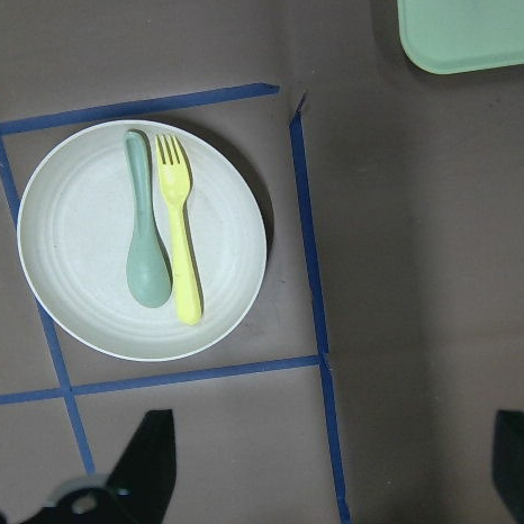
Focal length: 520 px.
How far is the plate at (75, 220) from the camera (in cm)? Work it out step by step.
Real span ≈ 20.0 cm
Opposite edges: (18, 240), (264, 240)
Span in pixels = 264 - 18 = 246 px
Distance = focal length × real span / span in pixels = 520 × 20.0 / 246 = 42.3 cm
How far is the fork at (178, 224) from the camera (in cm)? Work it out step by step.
Real span ≈ 16.0 cm
Opposite edges: (170, 135), (189, 324)
Span in pixels = √((189 - 170)² + (324 - 135)²) = 190 px
Distance = focal length × real span / span in pixels = 520 × 16.0 / 190 = 43.8 cm
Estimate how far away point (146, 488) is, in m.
0.12
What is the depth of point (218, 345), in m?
0.47
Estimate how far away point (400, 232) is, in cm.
44.4
